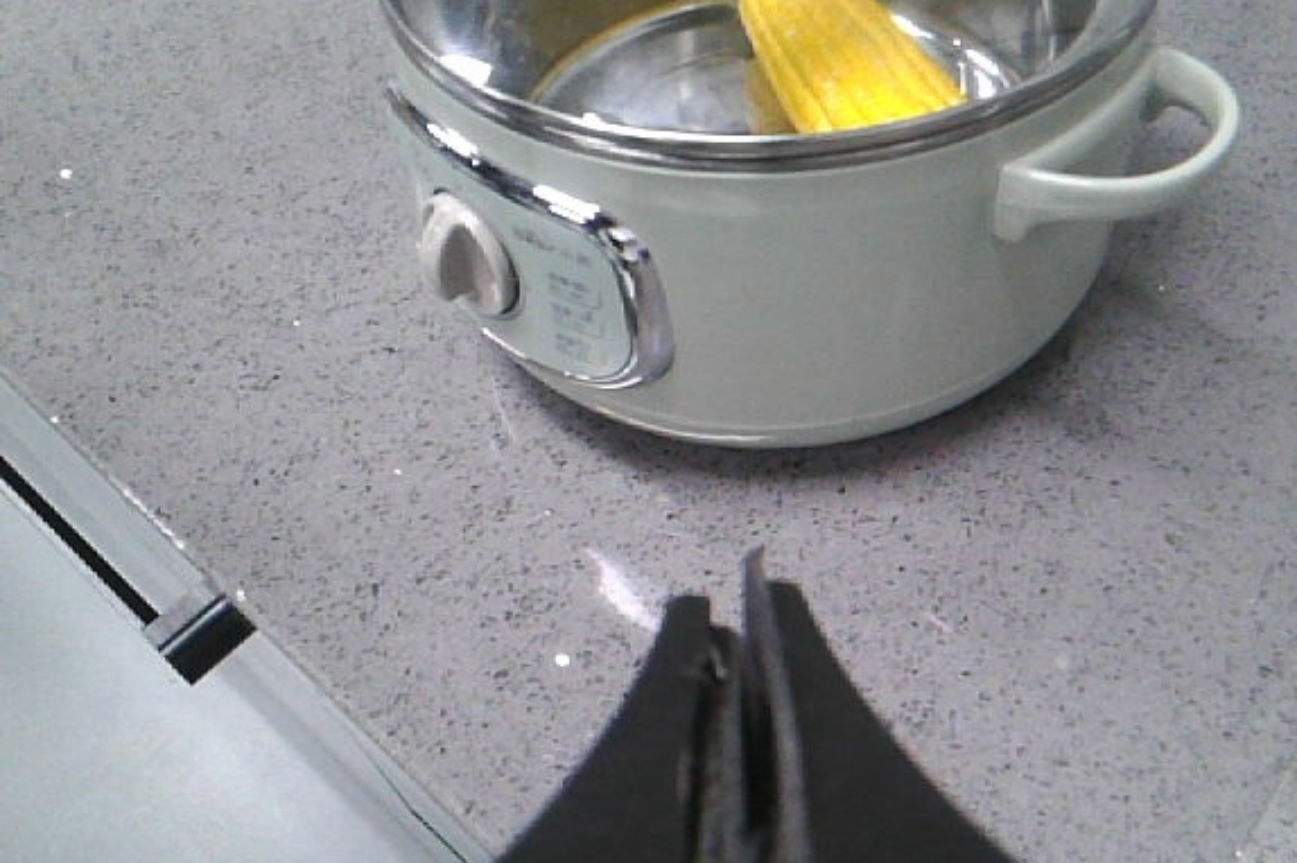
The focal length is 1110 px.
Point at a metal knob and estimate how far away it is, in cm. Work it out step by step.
Pixel: (464, 256)
Opposite edges: (423, 214), (504, 311)
Apparent size = √((504 − 423)² + (311 − 214)²) = 126 px
True size ≈ 3.7 cm
Distance from the camera = focal length × true size / apparent size = 1110 × 3.7 / 126 = 32.6 cm
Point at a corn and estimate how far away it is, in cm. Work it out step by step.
Pixel: (841, 68)
Opposite edges: (778, 95), (875, 1)
Apparent size = √((875 − 778)² + (95 − 1)²) = 135 px
True size ≈ 4.8 cm
Distance from the camera = focal length × true size / apparent size = 1110 × 4.8 / 135 = 39.5 cm
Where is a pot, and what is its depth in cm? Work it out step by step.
Pixel: (710, 279)
Opposite edges: (403, 151), (1228, 151)
Apparent size = 1228 − 403 = 825 px
True size ≈ 22.8 cm
Distance from the camera = focal length × true size / apparent size = 1110 × 22.8 / 825 = 30.7 cm
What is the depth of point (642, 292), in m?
0.30
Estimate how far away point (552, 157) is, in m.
0.29
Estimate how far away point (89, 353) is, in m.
0.43
